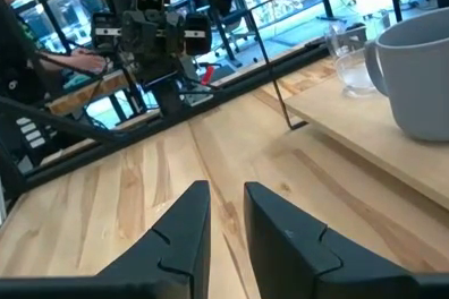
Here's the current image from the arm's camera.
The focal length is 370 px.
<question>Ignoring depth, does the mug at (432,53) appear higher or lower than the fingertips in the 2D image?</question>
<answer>higher</answer>
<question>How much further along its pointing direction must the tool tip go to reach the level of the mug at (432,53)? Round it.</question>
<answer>17 centimetres</answer>
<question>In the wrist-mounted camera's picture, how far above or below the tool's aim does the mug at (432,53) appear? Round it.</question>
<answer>up: 2 centimetres</answer>
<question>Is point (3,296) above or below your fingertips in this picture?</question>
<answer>below</answer>
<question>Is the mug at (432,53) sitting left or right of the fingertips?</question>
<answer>right</answer>
